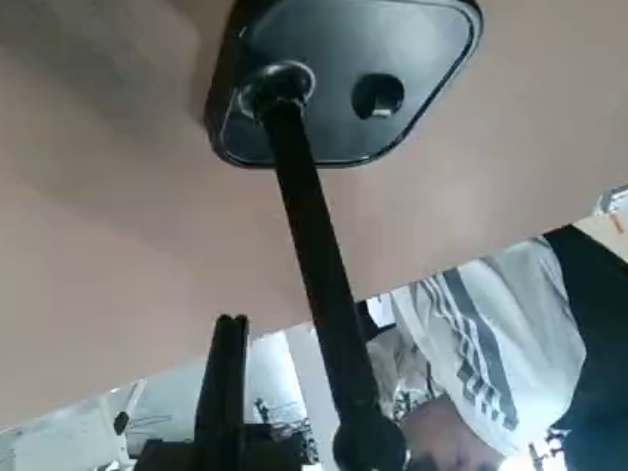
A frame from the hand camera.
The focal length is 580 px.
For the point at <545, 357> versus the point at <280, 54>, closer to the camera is the point at <280, 54>.
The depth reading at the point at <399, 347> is 45.8 inches.
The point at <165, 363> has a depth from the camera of 26.7 inches.
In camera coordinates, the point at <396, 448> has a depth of 8.2 inches.
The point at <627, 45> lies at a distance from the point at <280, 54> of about 9.0 inches.
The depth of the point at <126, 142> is 12.0 inches.
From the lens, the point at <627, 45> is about 14.5 inches away.
